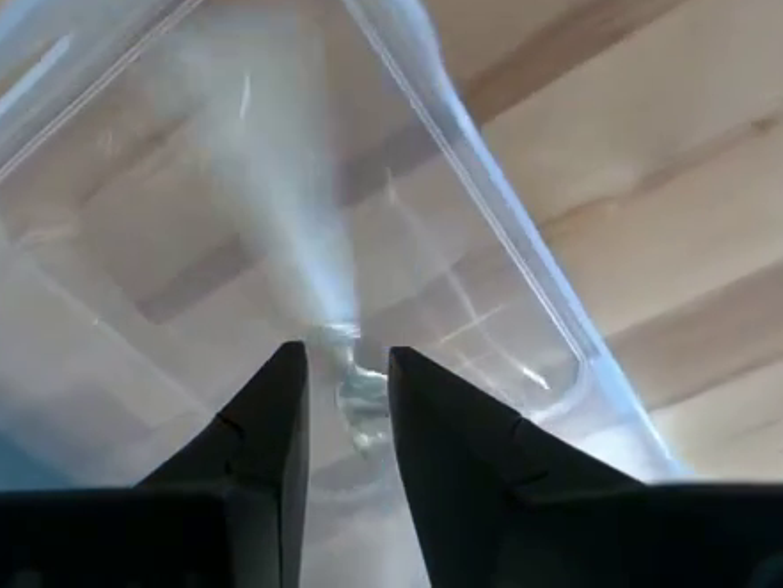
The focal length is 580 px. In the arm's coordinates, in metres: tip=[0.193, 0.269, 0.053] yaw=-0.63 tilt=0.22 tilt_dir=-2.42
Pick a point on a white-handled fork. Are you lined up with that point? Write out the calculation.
White-handled fork: at (293, 215)
Spot straight below the gripper: (356, 230)
Error right in the picture ~ -0.017 m
Error up in the picture ~ 0.004 m
Picture right, in the arm's axes = (cos(yaw), sin(yaw)) = (cos(-0.63), sin(-0.63)) = (0.808, -0.589)
Picture up, in the arm's axes = (-sin(yaw), cos(yaw)) = (0.589, 0.808)
Move = error right * picture right + error up * picture up = -0.017 * (0.808, -0.589) + 0.004 * (0.589, 0.808) = (-0.011, 0.013) m
Target = tip + move = (0.193, 0.269) + (-0.011, 0.013) = (0.182, 0.282) m
Length of the move = sqrt((-0.011)**2 + 0.013**2) = 0.017 m
Lined up (within 0.02 m)? 0.017 < 0.02, so yes
